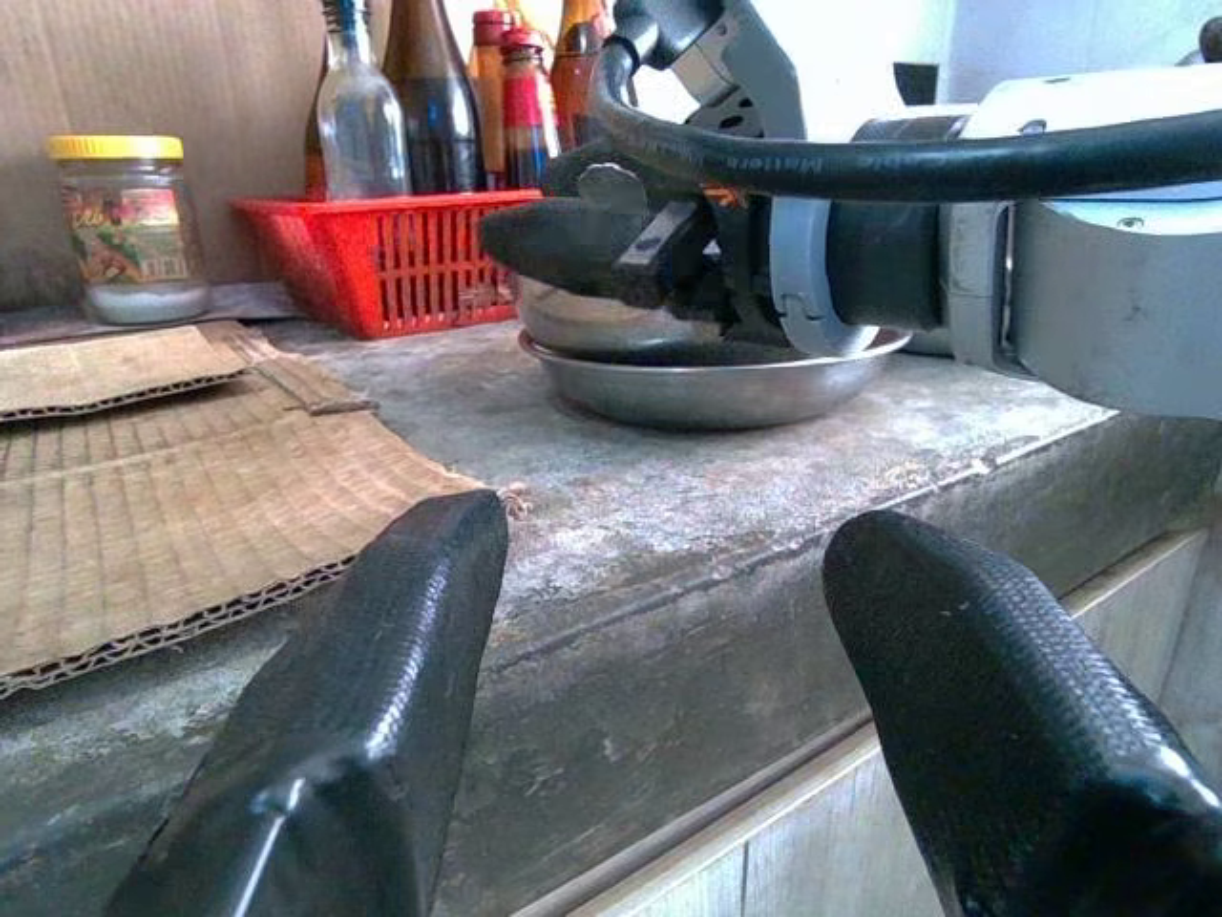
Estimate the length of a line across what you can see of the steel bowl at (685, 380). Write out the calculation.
True span ≈ 12.5 cm
Edge pixels: (552, 381), (873, 379)
Span in the image = √((873 − 552)² + (381 − 379)²) = 321 px
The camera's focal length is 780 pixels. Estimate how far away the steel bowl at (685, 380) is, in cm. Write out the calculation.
Depth = focal length × true span / span in the image = 780 × 12.5 / 321 = 30.4 cm
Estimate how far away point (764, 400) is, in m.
0.277
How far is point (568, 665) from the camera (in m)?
0.178
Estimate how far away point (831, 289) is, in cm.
17.6
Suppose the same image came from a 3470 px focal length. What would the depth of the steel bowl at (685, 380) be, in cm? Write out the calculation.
Depth = focal length × true span / span in the image = 3470 × 12.5 / 321 = 135.1 cm
